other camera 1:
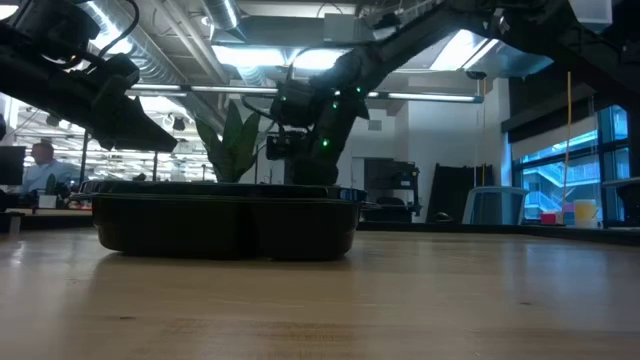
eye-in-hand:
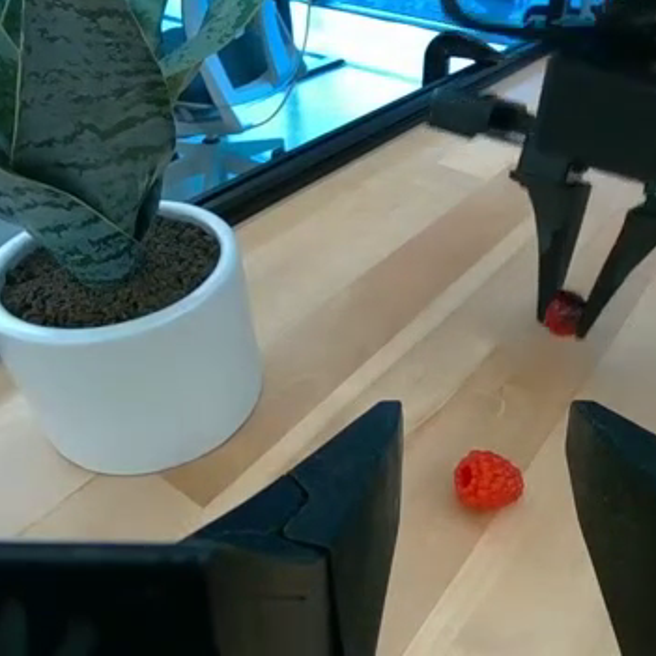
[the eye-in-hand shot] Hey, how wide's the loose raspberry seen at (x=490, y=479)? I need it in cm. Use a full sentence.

The true width of the loose raspberry seen at (x=490, y=479) is 2.6cm.

